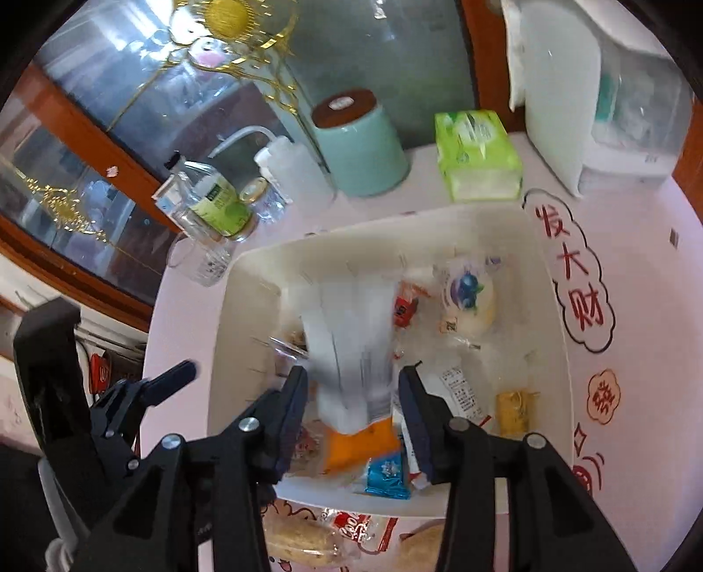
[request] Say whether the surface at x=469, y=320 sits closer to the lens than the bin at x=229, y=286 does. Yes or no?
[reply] yes
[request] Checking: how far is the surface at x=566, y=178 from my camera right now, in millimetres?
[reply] 240 millimetres
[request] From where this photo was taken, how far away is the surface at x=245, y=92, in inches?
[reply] 11.5 inches
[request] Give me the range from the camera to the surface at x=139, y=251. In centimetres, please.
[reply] 103.8 centimetres
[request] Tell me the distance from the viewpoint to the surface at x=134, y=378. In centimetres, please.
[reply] 99.2 centimetres
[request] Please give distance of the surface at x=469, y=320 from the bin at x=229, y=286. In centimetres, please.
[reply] 25.4 centimetres
